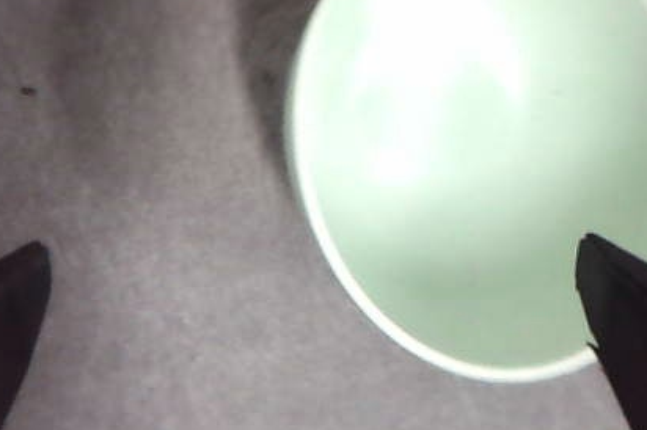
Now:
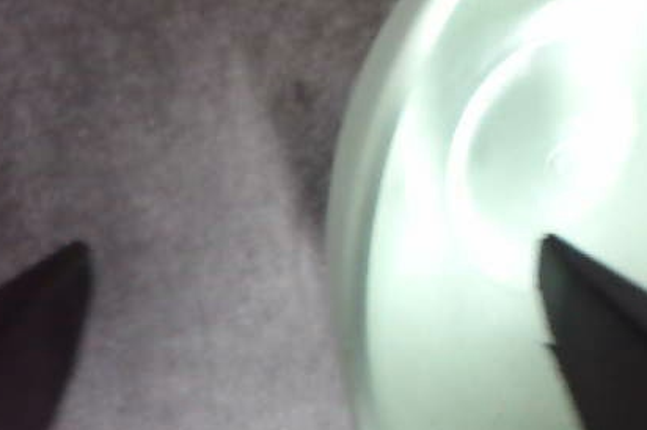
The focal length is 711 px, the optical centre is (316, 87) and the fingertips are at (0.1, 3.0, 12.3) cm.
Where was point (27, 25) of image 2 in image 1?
[118, 28]
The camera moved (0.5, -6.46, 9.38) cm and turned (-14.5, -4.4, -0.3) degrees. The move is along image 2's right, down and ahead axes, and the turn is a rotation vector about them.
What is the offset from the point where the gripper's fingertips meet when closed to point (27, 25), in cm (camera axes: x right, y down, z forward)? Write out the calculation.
Same point in image 1: (118, 28)
Lens distortion: small
With the camera's turn undone = (118, 28) rotated by (14.5, 4.4, 0.3) degrees = (168, -159)
Parallax in y = -159 - 25 = -184 px
Pixels from centre = -159 - 87 = -246 px
Depth = (focal length × move down - pixels from centre × move ahead) / parallax = (711 × (-6.46) - (-246) × 9.38) / (-184) = (-4593.06 - (-2307.48)) / (-184) = -2285.58 / (-184) = 12.4 cm
Right of the camera = (x - centre x) × depth / focal length = (27 - 316) × 12.4 / 711 = -5.0 cm
Down from the camera = (y - centre y) × depth / focal length = (25 - 87) × 12.4 / 711 = -1.1 cm
Offset = (right, down, depth) - fingertips = (-5.0, -1.1, 12.4) - (0.1, 3.0, 12.3) = (-5.1, -4.1, 0.1) cm
Between the fingers? no
